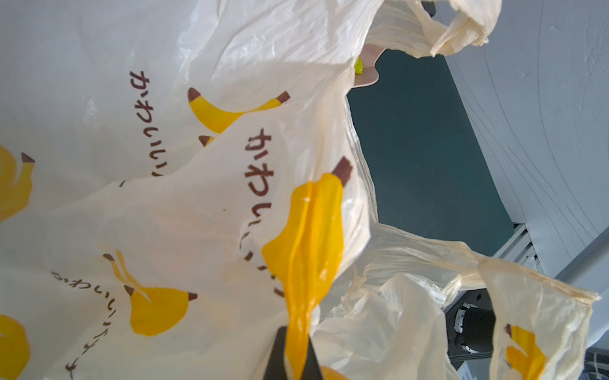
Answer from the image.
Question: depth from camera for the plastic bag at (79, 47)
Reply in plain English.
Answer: In this image, the depth of the plastic bag at (79, 47) is roughly 4.8 inches.

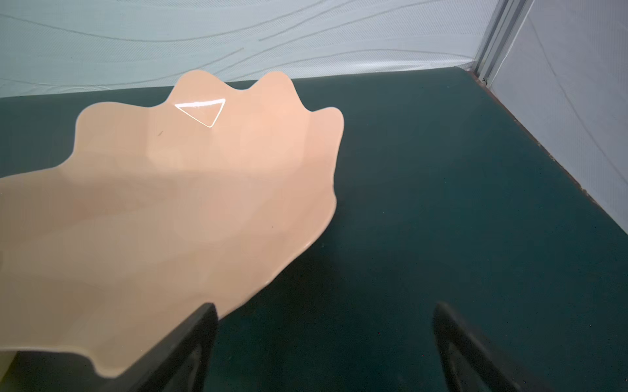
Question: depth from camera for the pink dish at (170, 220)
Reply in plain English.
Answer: In this image, the depth of the pink dish at (170, 220) is roughly 7.8 inches.

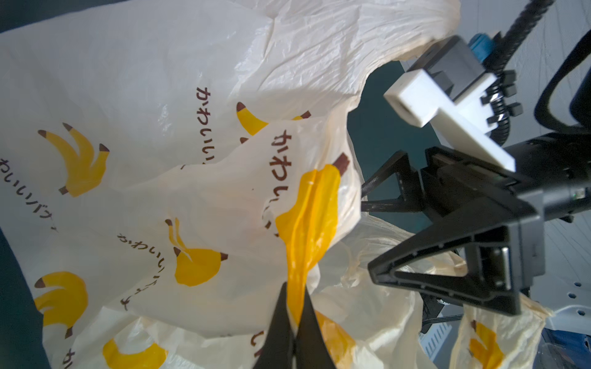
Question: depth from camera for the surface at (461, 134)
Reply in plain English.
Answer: In this image, the depth of the surface at (461, 134) is roughly 5.7 inches.

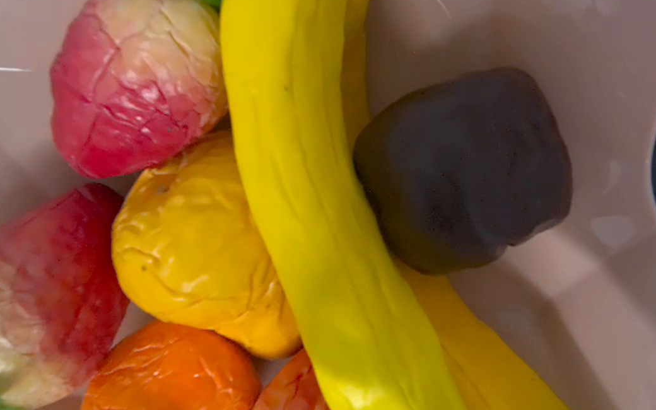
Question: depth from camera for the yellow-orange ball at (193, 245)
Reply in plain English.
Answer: In this image, the depth of the yellow-orange ball at (193, 245) is roughly 4.8 inches.

